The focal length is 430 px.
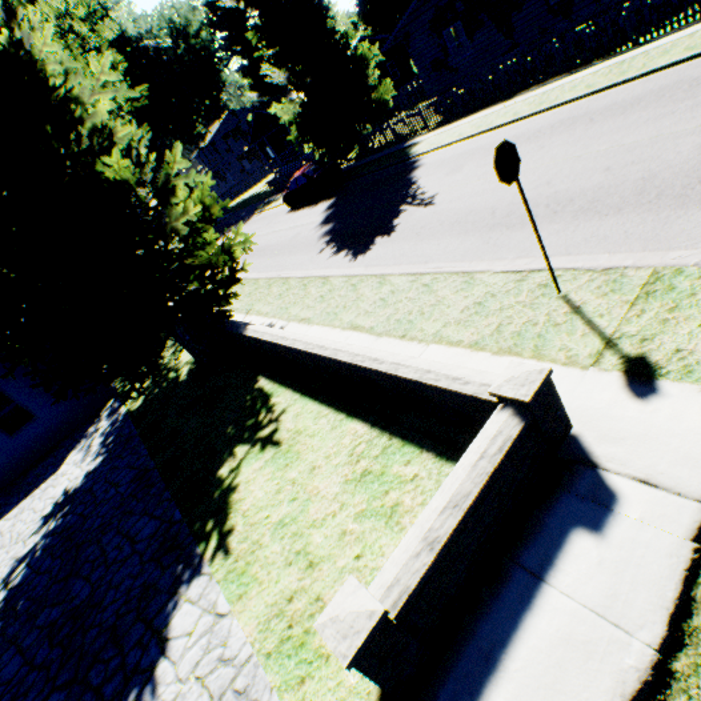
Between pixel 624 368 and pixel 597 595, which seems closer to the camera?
pixel 597 595

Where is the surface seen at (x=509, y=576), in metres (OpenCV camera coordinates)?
(1.37, 1.93, 3.62)

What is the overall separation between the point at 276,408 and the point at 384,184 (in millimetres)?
13141

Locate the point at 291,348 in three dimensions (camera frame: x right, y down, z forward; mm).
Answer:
(-1122, -51, 8310)

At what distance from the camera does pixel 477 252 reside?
8.70 m

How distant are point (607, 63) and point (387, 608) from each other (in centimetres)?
1767

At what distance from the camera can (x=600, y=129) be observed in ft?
32.8

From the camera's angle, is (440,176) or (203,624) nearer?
(203,624)

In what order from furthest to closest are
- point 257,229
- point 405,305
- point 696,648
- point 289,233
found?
point 257,229 → point 289,233 → point 405,305 → point 696,648

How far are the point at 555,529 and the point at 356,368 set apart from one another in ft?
11.8

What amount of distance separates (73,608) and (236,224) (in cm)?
3349

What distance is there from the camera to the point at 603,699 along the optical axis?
9.00ft

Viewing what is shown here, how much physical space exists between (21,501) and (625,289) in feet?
49.7

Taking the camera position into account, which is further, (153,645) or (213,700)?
(153,645)

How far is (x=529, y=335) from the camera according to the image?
18.9 ft

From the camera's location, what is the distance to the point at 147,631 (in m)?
5.75

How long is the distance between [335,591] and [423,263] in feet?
23.6

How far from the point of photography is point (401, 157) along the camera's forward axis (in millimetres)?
20008

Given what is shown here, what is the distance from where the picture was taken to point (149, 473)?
9230 mm

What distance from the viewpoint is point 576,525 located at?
11.8 feet

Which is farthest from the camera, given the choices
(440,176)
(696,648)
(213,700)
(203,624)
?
(440,176)

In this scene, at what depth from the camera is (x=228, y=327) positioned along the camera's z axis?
11387 mm

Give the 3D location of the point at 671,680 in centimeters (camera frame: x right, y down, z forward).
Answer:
(203, 208, 263)
